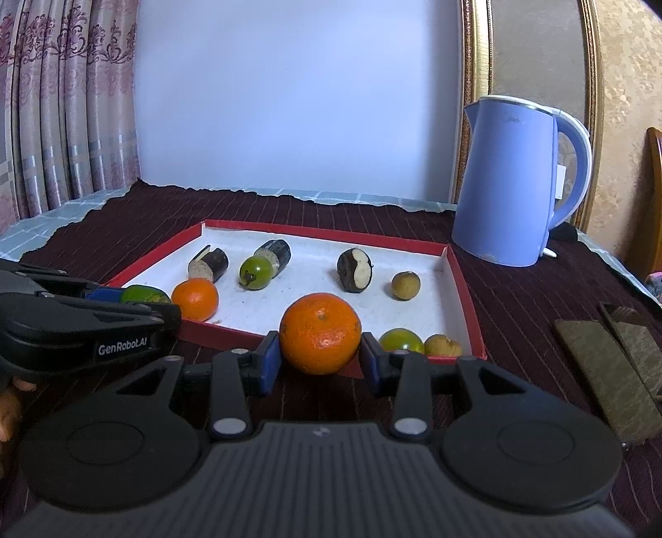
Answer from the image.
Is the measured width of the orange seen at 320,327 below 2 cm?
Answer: nope
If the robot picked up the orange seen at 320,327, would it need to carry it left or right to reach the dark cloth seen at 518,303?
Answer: right
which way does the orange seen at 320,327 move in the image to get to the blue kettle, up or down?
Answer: up
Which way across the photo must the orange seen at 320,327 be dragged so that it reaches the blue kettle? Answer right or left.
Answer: right
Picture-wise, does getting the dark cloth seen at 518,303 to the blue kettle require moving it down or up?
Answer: up
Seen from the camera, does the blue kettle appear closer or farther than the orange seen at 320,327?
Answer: farther
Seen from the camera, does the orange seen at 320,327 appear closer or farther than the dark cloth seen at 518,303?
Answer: closer
